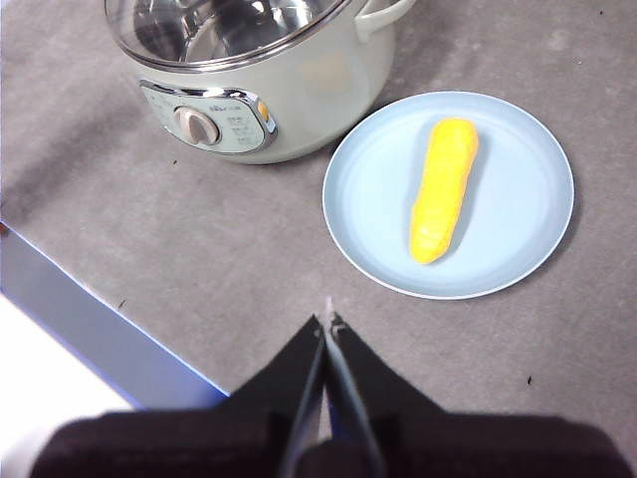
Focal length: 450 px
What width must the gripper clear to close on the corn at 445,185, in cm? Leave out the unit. 3.5
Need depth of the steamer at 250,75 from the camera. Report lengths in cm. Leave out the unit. 33.2
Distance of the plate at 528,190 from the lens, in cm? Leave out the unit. 37.2
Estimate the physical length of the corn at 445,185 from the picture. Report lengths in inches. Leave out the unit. 5.0
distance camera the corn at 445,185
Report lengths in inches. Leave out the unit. 14.1
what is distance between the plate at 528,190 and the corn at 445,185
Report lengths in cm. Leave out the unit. 7.3
